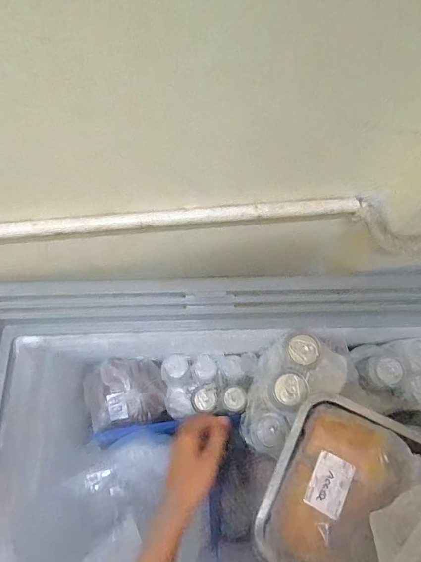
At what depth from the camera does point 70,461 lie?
77.7 cm

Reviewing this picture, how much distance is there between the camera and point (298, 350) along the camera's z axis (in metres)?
0.55

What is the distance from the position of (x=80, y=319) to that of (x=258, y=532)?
16.51 inches

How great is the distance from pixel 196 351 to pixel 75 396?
308 mm

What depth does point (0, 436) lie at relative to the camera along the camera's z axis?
53.7 cm

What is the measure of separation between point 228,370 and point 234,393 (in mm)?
51

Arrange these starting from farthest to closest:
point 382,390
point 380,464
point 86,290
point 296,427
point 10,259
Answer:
point 382,390 → point 86,290 → point 10,259 → point 296,427 → point 380,464

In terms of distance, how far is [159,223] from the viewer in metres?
0.42

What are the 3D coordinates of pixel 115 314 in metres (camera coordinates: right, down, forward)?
(-0.172, 0.061, 0.638)

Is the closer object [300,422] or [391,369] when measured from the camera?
[300,422]

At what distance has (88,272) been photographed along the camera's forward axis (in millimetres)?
603

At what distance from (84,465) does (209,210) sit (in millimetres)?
709

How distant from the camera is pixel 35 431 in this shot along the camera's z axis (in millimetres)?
653

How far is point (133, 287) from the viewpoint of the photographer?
625 mm

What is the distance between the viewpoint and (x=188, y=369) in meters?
0.81

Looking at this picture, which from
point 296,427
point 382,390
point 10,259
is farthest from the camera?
point 382,390

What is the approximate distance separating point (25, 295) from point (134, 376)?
36.2cm

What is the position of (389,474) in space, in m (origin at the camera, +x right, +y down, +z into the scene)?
(0.198, 0.214, 0.390)

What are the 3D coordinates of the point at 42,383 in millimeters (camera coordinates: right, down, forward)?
(-326, 199, 685)

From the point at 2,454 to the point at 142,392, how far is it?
329 mm

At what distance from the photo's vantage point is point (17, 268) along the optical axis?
55.4 cm

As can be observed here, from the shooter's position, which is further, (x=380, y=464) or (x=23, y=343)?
(x=23, y=343)

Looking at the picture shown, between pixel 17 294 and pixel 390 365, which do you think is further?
pixel 390 365
